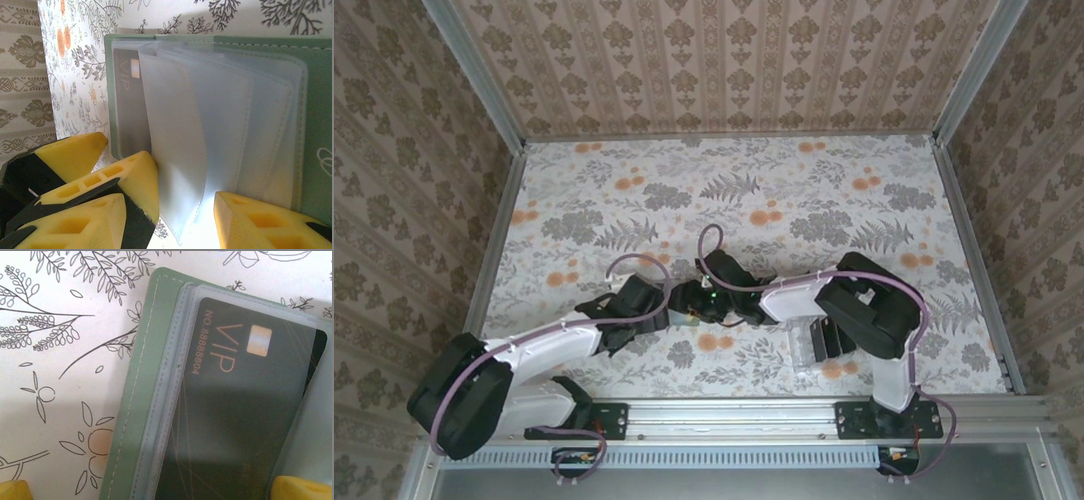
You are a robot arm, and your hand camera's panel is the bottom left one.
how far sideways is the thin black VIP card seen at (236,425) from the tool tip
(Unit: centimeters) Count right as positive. 3.3
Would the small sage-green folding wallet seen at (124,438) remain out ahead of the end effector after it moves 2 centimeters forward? No.
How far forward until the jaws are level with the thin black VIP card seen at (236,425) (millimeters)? 9
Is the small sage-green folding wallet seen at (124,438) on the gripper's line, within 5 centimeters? Yes.
